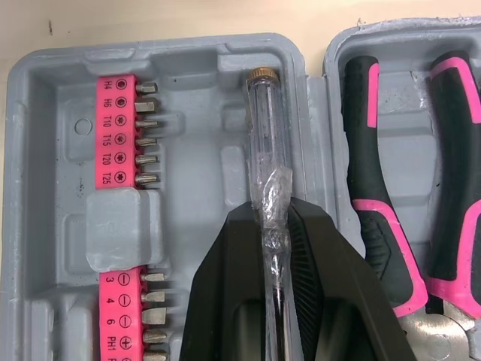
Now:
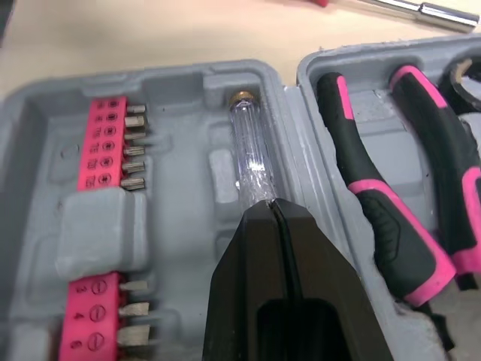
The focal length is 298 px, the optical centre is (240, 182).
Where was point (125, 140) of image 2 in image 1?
[136, 128]
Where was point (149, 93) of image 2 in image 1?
[159, 68]
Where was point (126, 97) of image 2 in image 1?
[134, 76]
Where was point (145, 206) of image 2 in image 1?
[159, 202]
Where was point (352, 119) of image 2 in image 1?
[375, 127]
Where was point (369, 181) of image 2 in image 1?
[374, 202]
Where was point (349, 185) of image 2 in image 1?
[353, 201]
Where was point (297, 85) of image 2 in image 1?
[323, 75]
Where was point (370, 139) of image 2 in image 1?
[390, 142]
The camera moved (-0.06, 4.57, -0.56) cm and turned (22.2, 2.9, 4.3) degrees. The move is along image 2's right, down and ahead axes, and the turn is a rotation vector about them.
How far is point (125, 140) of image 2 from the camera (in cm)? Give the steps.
Same point in image 1: (136, 128)
Lens distortion: small
Without the rotation = (136, 128) rotated by (-22.2, -2.9, -4.3) degrees = (118, 254)
Parallax in y = 254 - 140 = 114 px
Pixels from centre = 254 - 182 = 72 px
Depth = (focal length * move down - pixels from centre * move ahead) / parallax = (298 * 4.57 - 72 * (-0.56)) / 114 = (1361.86 - (-40.32)) / 114 = 1402.18 / 114 = 12.3 cm
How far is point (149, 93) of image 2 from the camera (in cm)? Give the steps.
Same point in image 1: (159, 68)
Lens distortion: small
Without the rotation = (159, 68) rotated by (-22.2, -2.9, -4.3) degrees = (144, 194)
Parallax in y = 194 - 93 = 101 px
Pixels from centre = 194 - 182 = 12 px
Depth = (focal length * move down - pixels from centre * move ahead) / parallax = (298 * 4.57 - 12 * (-0.56)) / 101 = (1361.86 - (-6.72)) / 101 = 1368.58 / 101 = 13.6 cm
